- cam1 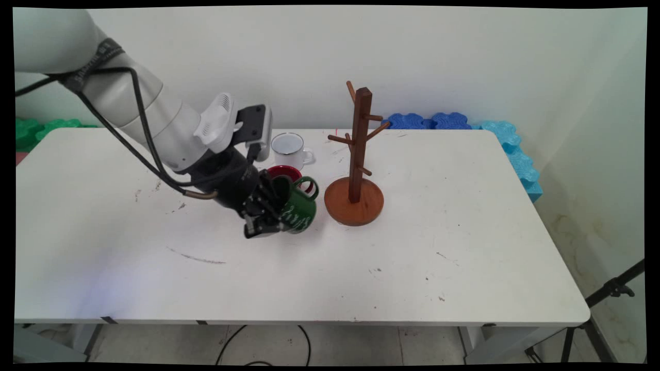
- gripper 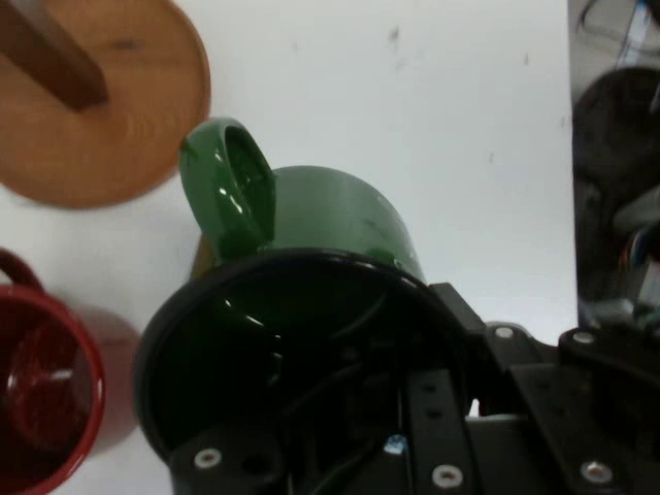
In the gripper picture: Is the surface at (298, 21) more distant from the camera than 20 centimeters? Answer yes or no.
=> Yes.
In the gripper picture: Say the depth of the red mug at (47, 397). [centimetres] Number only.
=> 34.9
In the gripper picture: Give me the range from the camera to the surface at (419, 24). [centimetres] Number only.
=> 39.7
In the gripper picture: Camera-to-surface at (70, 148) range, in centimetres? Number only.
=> 37.0
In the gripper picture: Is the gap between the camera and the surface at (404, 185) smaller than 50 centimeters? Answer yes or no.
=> Yes.
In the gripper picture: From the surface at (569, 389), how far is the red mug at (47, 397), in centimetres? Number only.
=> 31.3
